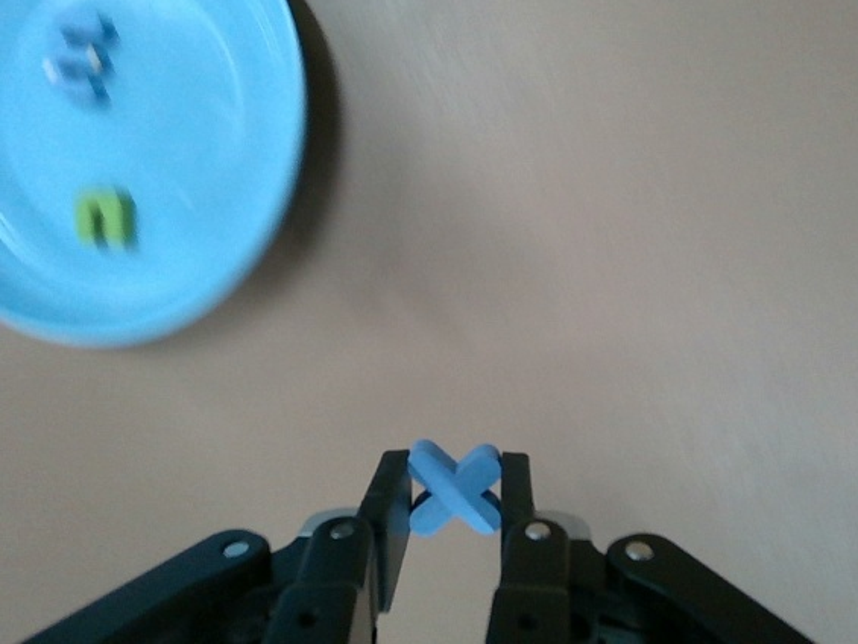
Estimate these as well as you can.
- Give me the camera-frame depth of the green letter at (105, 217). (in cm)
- 26.0 centimetres
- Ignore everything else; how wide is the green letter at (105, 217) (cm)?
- 2.6 centimetres
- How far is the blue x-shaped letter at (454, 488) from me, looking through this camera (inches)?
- 5.7 inches
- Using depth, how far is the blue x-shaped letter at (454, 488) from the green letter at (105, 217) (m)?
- 0.214 metres
